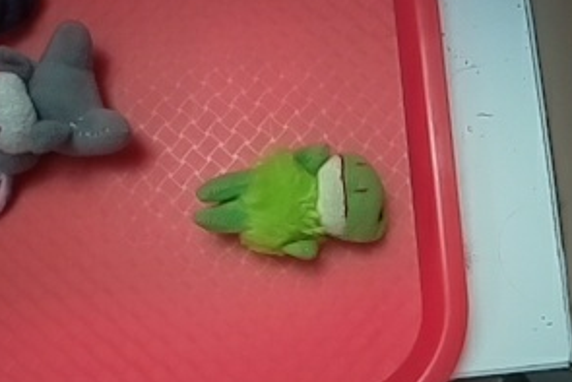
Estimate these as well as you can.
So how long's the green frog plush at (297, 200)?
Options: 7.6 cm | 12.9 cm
7.6 cm
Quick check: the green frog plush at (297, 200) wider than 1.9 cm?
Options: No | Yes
Yes
